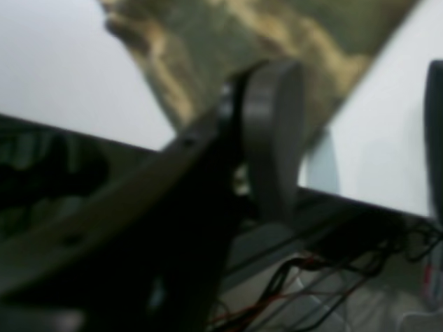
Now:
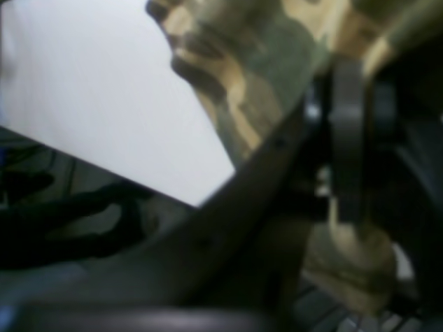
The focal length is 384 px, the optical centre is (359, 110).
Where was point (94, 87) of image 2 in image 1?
[42, 55]
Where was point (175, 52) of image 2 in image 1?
[108, 16]
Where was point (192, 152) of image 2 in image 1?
[120, 99]
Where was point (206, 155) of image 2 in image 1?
[130, 99]
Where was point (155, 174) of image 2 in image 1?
[93, 122]
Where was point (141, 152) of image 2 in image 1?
[82, 105]
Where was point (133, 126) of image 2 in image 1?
[75, 84]
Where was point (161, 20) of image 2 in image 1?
out of view
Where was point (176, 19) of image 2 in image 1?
out of view
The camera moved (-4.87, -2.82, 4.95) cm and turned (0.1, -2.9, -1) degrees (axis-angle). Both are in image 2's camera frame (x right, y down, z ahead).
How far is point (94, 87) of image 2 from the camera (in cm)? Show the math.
Match in image 1: (42, 55)
Lens distortion: small
With the camera's turn undone = (42, 55) rotated by (-0.1, 2.9, 1) degrees = (74, 53)
Parallax in y = 53 - 87 = -34 px
Pixels from centre = 53 - 110 = -57 px
Depth = (focal length * move down - pixels from centre * move ahead) / parallax = (384 * (-2.82) - (-57) * 4.95) / (-34) = (-1082.88 - (-282.15)) / (-34) = -800.73 / (-34) = 23.6 cm
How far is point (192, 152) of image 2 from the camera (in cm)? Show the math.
Match in image 1: (120, 99)
Lens distortion: small
With the camera's turn undone = (120, 99) rotated by (-0.1, 2.9, 1) degrees = (146, 96)
Parallax in y = 96 - 152 = -56 px
Pixels from centre = 96 - 110 = -14 px
Depth = (focal length * move down - pixels from centre * move ahead) / parallax = (384 * (-2.82) - (-14) * 4.95) / (-56) = (-1082.88 - (-69.3)) / (-56) = -1013.58 / (-56) = 18.1 cm
